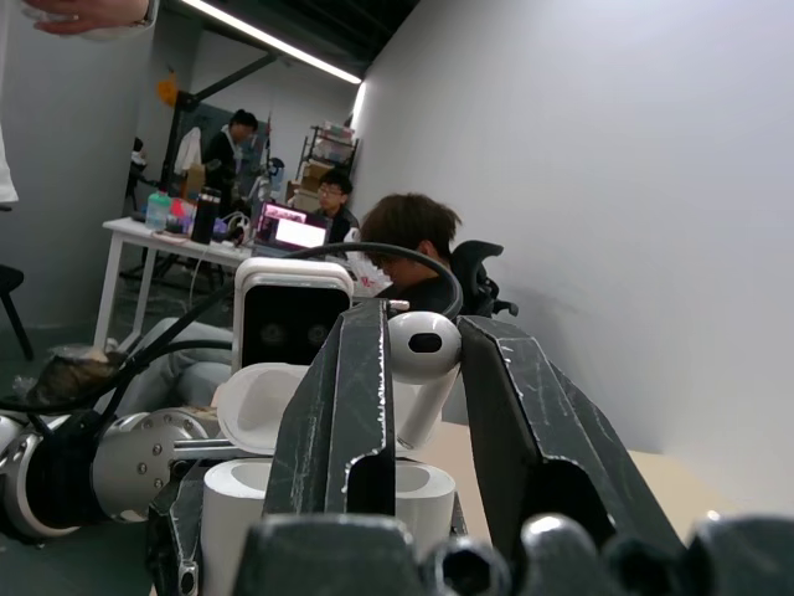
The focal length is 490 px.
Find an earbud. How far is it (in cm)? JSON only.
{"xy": [426, 340], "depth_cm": 10.1}
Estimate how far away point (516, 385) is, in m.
0.070
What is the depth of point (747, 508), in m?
0.666
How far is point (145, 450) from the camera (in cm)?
26.0
